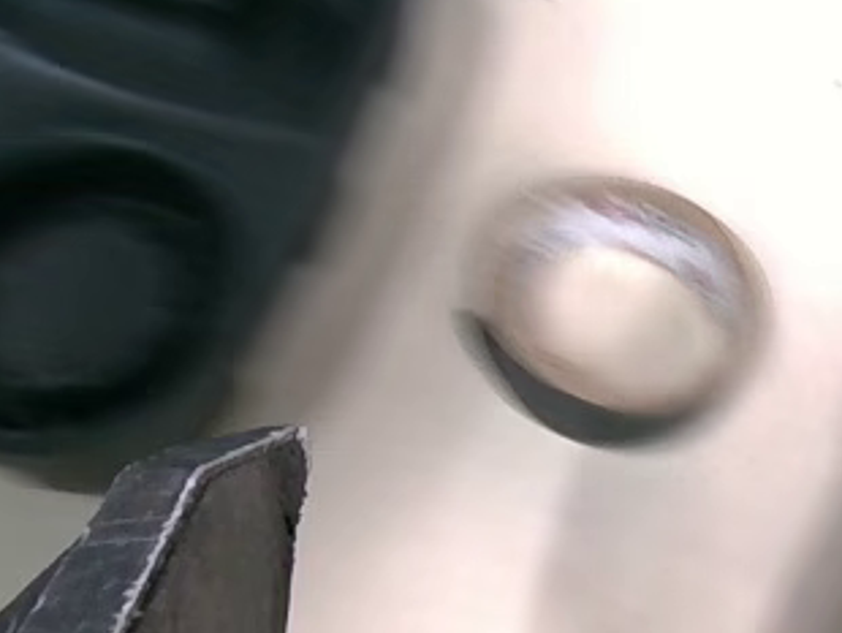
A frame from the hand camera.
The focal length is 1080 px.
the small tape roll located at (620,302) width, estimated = 52 mm.
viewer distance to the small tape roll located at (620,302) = 196 mm.
